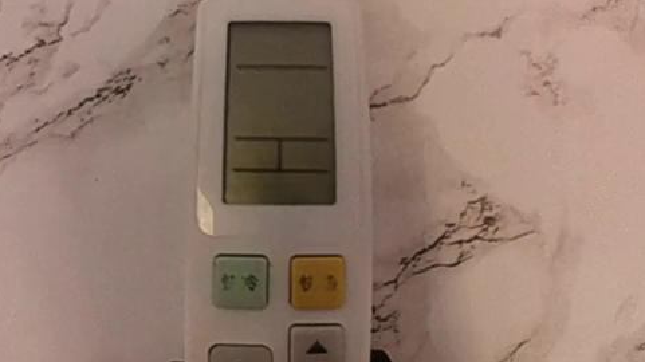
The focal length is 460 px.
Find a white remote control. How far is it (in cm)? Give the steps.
Position in the image: (276, 231)
Edge pixels: (191, 230), (372, 230)
Size in pixels = 372 - 191 = 181 px
Actual size ≈ 3.3 cm
Distance from the camera = focal length × actual size / size in pixels = 460 × 3.3 / 181 = 8.4 cm
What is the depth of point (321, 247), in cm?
8.1
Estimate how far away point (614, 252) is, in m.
0.096
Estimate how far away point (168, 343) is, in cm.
10.1
